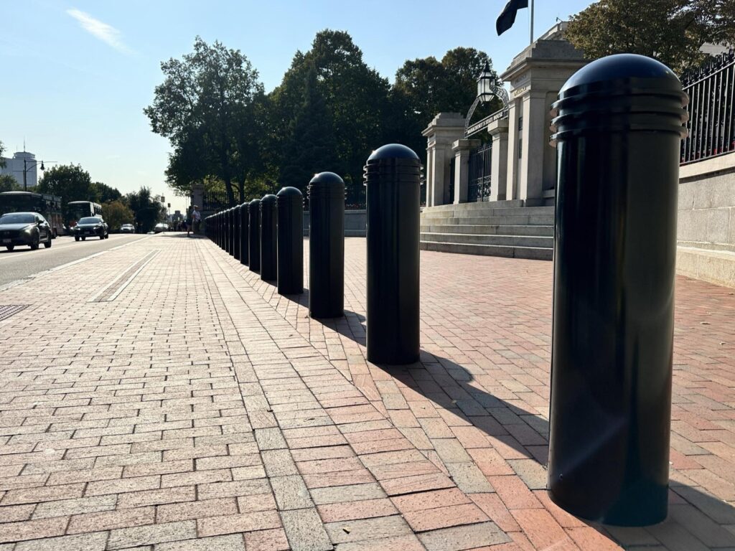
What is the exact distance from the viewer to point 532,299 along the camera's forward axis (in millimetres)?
8008

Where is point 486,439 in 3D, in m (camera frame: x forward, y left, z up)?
(3.19, -0.62, -0.85)

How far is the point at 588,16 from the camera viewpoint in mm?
25797

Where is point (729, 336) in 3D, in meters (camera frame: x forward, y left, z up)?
(5.66, -3.33, -0.56)

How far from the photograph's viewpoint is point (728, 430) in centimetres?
334

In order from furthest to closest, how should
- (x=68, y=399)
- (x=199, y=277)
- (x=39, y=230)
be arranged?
(x=39, y=230) → (x=199, y=277) → (x=68, y=399)

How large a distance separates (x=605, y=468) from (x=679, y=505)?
18.5 inches

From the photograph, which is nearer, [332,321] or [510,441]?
[510,441]

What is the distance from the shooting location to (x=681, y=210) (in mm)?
10039

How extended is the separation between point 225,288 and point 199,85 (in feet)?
182

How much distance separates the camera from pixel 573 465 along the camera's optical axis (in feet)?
7.80

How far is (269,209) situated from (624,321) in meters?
8.51

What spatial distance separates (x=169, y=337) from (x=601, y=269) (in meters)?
4.67

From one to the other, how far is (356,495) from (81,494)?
1.16 meters

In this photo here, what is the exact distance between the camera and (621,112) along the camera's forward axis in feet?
7.04

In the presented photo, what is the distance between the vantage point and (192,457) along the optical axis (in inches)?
118

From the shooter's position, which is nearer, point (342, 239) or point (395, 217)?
point (395, 217)

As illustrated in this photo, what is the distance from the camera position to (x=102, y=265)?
15594mm

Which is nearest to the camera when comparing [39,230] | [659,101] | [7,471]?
[659,101]

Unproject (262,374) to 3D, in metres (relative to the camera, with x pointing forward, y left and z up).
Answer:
(4.46, 0.76, -0.71)

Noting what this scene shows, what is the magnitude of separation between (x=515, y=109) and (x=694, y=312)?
13.0m

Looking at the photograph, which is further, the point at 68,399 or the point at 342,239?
the point at 342,239

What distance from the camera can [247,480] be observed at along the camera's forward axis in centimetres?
272
